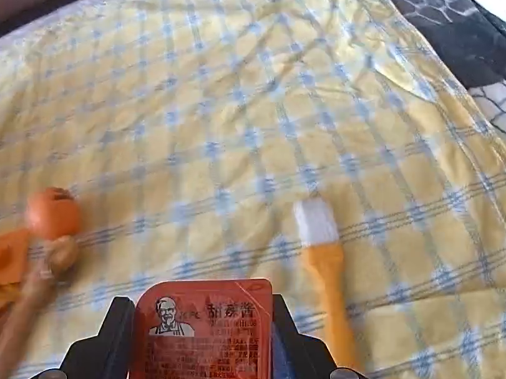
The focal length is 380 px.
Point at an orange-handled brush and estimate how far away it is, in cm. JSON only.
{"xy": [324, 267], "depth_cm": 20.6}
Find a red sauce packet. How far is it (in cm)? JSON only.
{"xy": [199, 367], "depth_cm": 10.0}
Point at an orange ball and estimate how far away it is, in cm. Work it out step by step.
Location: (54, 212)
Edges: (47, 188), (58, 239)
Span in pixels = √((58 − 47)² + (239 − 188)²) = 52 px
Real span ≈ 3.7 cm
Distance = focal length × real span ÷ span in pixels = 380 × 3.7 ÷ 52 = 27.0 cm
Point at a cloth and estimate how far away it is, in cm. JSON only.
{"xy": [237, 93], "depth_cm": 30.1}
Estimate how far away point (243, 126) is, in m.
0.281
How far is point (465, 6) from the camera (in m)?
0.288
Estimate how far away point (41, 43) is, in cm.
44.5
